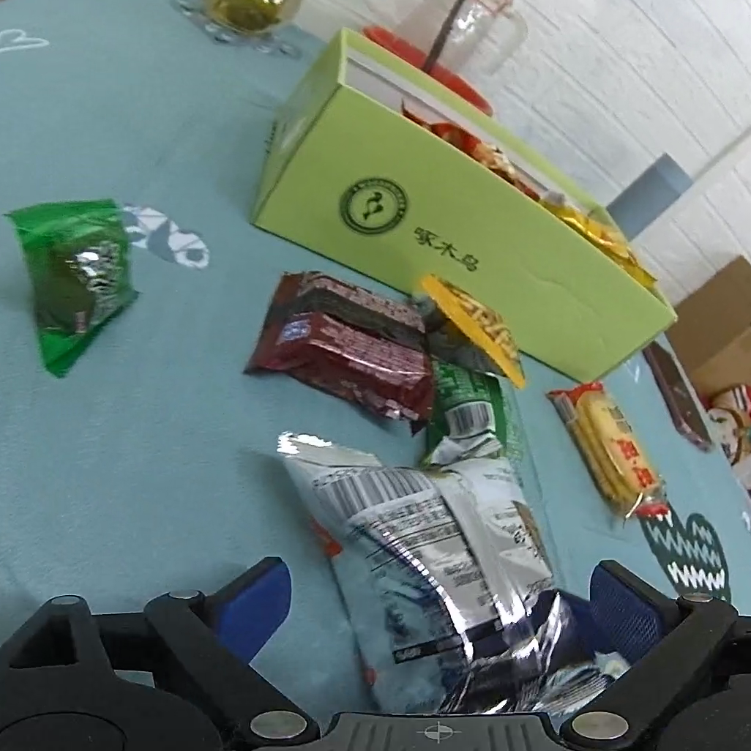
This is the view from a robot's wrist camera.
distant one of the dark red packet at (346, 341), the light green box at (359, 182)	the light green box
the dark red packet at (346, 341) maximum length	7.7 centimeters
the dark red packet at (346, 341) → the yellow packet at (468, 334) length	5.9 centimeters
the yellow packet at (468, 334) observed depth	24.6 centimeters
